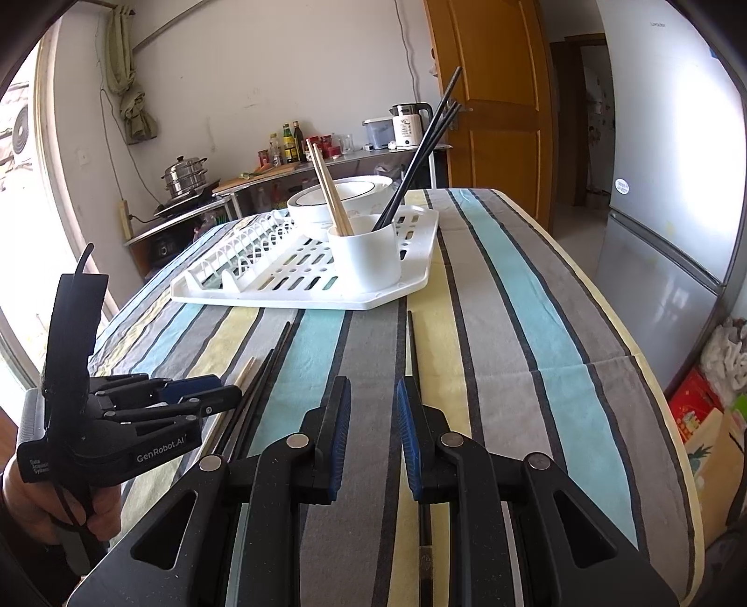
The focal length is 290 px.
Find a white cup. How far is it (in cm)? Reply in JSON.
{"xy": [367, 257], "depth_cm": 26.3}
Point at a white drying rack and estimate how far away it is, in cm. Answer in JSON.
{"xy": [265, 262], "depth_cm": 38.1}
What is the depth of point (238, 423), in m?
0.190
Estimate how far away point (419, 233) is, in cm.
38.4
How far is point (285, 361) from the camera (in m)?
0.239
